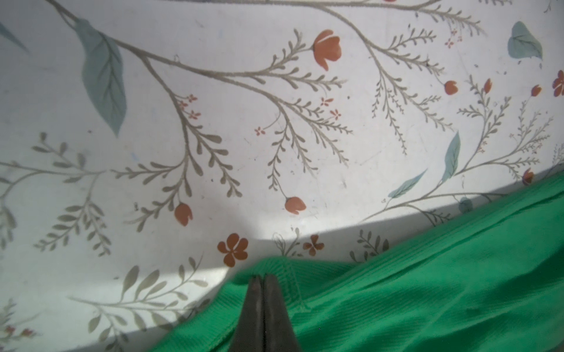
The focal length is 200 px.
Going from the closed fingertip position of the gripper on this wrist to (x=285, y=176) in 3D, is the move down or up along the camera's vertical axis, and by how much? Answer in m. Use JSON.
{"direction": "up", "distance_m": 0.050}

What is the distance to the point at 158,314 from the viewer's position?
0.336ft

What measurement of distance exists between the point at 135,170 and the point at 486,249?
21.9cm

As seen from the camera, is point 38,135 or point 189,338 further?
point 189,338

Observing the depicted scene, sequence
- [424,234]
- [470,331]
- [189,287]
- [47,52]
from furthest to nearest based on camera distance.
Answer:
1. [470,331]
2. [424,234]
3. [189,287]
4. [47,52]

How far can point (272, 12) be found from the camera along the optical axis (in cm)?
8.9

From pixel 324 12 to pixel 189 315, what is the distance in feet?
0.523

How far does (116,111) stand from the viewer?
8.3 centimetres

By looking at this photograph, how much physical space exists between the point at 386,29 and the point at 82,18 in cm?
13.5

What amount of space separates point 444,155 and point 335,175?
0.241 ft

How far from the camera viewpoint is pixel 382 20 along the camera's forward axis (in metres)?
0.099

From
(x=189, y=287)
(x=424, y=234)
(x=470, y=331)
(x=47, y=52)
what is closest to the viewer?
(x=47, y=52)

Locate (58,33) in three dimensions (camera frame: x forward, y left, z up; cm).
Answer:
(7.5, 8.0, 5.1)

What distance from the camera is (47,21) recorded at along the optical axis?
0.074 m

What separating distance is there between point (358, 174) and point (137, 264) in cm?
12.2

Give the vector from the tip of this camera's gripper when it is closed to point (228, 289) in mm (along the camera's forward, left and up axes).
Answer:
(11, 19, -7)

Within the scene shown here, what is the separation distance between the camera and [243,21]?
8.7cm

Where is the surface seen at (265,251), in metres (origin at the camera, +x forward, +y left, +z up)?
(0.108, 0.001, -0.040)

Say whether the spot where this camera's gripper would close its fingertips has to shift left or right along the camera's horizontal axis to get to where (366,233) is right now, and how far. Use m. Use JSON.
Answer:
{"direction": "right", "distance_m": 0.061}

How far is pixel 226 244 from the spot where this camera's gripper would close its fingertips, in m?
0.028

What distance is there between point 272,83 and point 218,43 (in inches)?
1.10

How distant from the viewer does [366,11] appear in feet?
0.317

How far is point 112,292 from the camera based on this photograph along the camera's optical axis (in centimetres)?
9.6

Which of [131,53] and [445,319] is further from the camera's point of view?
[445,319]

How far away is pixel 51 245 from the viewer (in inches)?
3.44

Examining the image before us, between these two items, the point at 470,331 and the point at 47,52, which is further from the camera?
the point at 470,331

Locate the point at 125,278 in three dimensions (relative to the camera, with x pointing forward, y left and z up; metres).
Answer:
(0.096, 0.068, -0.048)
